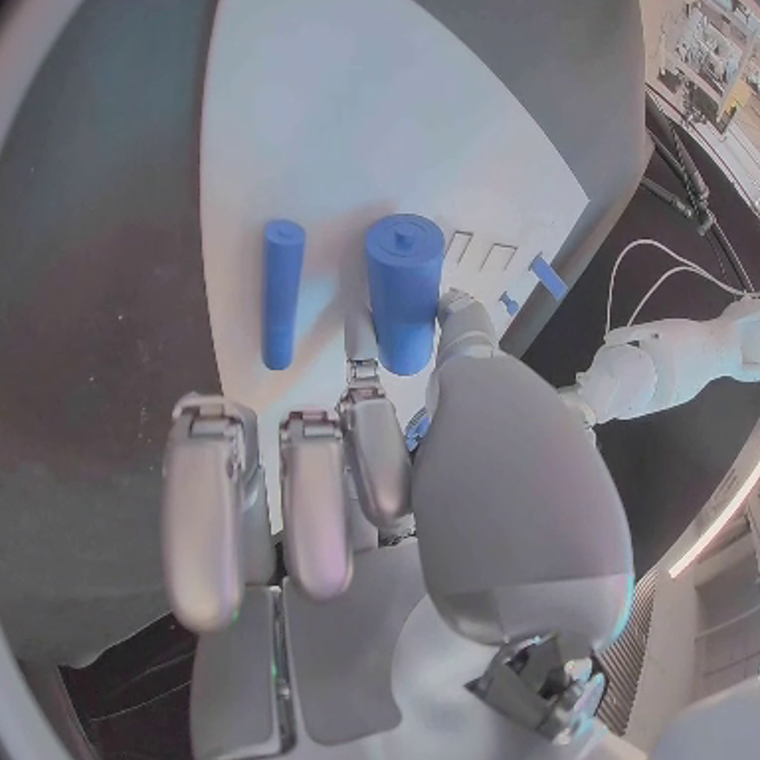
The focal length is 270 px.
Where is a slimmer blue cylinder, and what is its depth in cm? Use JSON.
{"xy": [282, 289], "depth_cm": 8.2}
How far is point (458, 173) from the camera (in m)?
0.120
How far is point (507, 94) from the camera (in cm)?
10.1
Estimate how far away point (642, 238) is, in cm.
50.3
